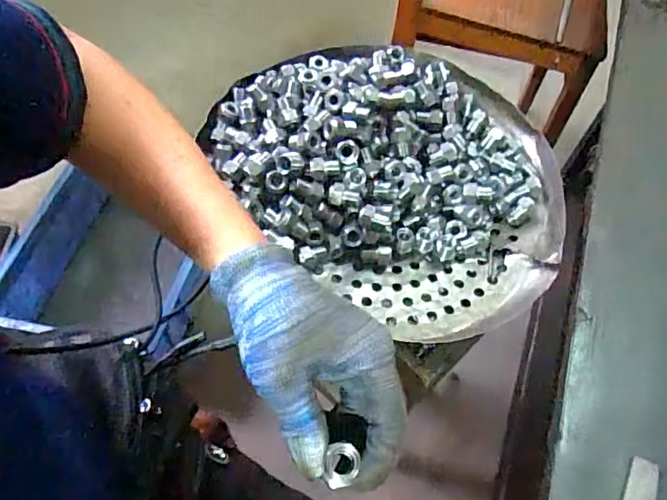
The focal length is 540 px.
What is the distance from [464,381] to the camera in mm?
1003

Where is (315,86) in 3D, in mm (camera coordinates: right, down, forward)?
(-18, -170, 566)

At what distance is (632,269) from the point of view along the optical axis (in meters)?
0.58

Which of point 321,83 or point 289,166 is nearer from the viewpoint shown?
point 289,166

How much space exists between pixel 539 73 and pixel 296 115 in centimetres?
101.1

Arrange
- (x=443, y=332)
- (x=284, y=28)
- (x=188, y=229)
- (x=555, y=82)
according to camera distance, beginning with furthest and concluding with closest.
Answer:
(x=555, y=82), (x=284, y=28), (x=443, y=332), (x=188, y=229)

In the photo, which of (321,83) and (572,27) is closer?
(321,83)

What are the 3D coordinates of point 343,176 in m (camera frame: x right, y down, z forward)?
(0.010, -0.071, 0.525)

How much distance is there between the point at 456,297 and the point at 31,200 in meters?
0.94

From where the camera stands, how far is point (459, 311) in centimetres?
52.0

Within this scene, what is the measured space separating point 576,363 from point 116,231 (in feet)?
3.15

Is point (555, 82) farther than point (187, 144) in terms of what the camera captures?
Yes

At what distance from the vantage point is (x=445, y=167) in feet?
1.84

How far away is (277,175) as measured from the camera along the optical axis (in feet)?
1.70

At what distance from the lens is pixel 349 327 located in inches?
10.65

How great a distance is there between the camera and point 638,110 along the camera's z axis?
891 mm

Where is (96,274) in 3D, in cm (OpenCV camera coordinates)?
(-49.1, 5.0, 114.9)

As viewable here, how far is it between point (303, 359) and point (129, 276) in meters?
0.98

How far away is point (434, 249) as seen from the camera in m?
0.55

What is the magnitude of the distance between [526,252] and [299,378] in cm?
35.8

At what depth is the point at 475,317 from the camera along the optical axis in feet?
1.69

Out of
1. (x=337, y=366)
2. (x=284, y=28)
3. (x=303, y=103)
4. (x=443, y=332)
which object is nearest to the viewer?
(x=337, y=366)

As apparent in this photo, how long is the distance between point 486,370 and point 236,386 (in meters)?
0.47
